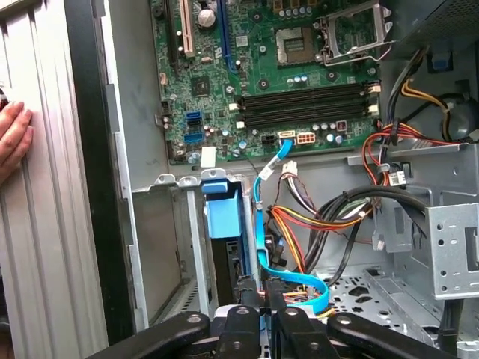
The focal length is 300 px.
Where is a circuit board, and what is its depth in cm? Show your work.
Pixel: (265, 55)
Endpoints: (159, 82), (376, 66)
Apparent span = √((376 − 159)² + (82 − 66)²) = 218 px
True span ≈ 24.6 cm
Distance from the camera = focal length × true span ÷ apparent span = 300 × 24.6 ÷ 218 = 33.9 cm
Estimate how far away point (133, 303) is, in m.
0.202
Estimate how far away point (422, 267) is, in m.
0.276
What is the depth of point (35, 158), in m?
0.386
